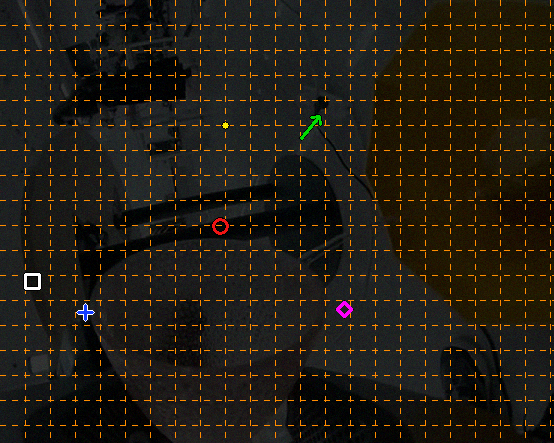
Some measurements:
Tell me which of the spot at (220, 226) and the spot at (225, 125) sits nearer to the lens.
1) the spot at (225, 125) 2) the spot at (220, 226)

2) the spot at (220, 226)

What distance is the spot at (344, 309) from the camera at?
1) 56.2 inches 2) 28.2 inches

2) 28.2 inches

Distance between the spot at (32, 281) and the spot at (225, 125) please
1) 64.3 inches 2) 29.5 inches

1) 64.3 inches

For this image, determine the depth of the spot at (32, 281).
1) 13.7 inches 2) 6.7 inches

2) 6.7 inches

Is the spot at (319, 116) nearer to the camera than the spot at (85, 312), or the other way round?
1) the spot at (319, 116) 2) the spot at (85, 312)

2) the spot at (85, 312)

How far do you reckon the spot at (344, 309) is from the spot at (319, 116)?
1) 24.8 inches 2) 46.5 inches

1) 24.8 inches

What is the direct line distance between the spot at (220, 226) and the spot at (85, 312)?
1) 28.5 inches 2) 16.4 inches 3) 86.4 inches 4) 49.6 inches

2) 16.4 inches

